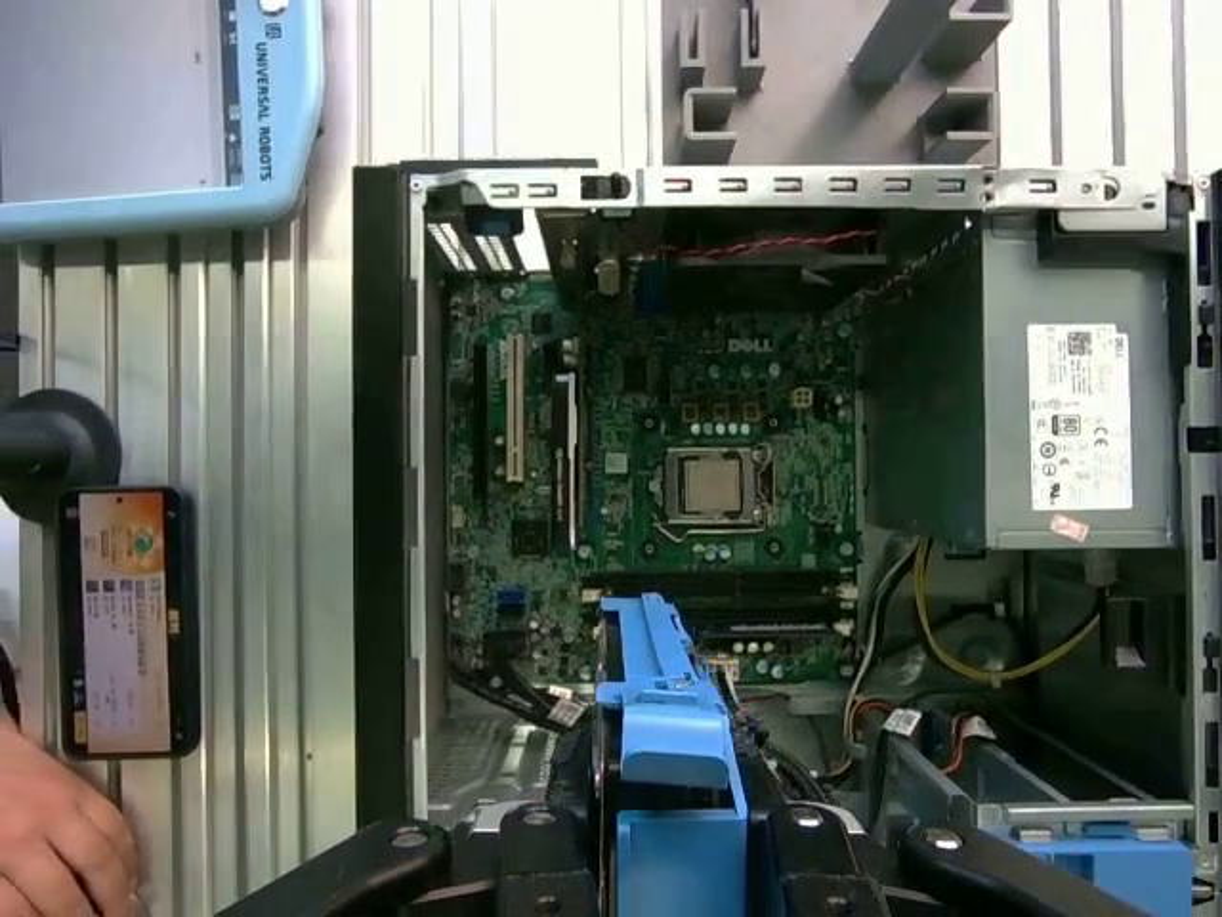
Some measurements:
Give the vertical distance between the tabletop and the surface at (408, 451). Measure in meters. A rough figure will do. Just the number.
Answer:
0.17
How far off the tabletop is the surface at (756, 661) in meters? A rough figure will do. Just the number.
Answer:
0.02
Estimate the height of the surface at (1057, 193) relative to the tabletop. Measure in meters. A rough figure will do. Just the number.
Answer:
0.17
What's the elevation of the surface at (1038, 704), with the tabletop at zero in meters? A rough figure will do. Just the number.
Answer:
0.03
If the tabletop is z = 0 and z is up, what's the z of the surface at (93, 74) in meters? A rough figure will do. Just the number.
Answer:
0.02
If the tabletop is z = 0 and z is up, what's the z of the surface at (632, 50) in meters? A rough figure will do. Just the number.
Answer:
0.00
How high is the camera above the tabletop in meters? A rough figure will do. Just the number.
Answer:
0.47
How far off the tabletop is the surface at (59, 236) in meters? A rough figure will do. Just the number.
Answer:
0.02
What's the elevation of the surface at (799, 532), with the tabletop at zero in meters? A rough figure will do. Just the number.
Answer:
0.02
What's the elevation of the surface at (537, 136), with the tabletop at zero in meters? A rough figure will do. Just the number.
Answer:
0.00
